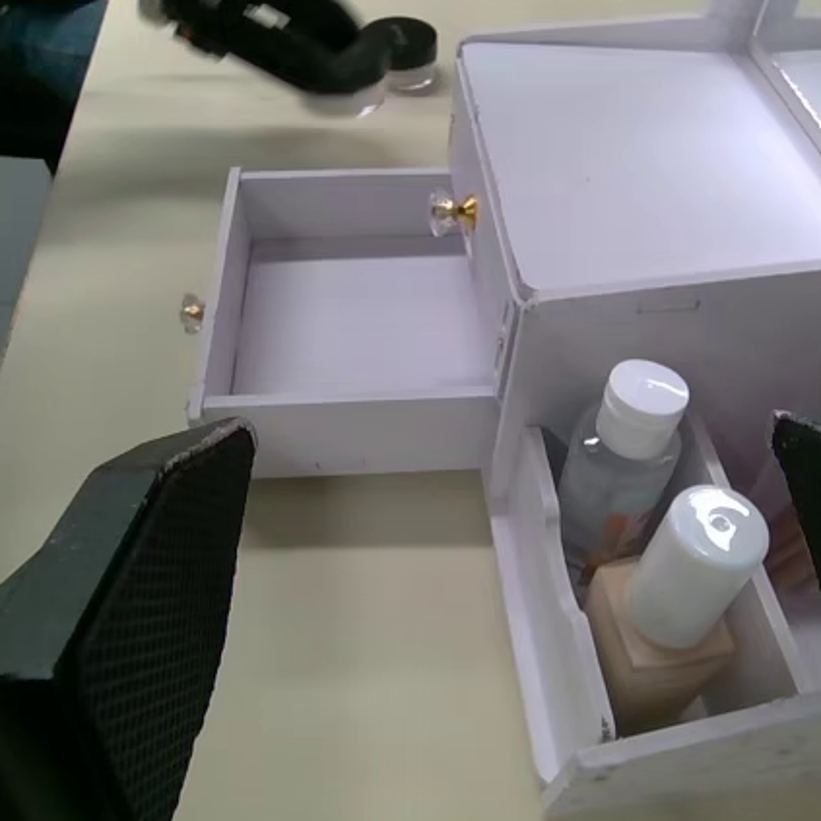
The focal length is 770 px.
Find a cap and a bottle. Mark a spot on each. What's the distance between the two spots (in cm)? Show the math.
Cap: at (647, 394), depth ≈ 20.9 cm
Bottle: at (625, 443), depth ≈ 21.6 cm
Gap across the image ≈ 1.5 cm
Depth gap = 21.6 - 20.9 = 0.7 cm
Distance = sqrt(gap across the image^2 + depth gap^2) = sqrt(1.5^2 + 0.7^2) = 1.7 cm
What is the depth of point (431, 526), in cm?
30.6
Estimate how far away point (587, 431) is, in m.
0.23
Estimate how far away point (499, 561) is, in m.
0.29
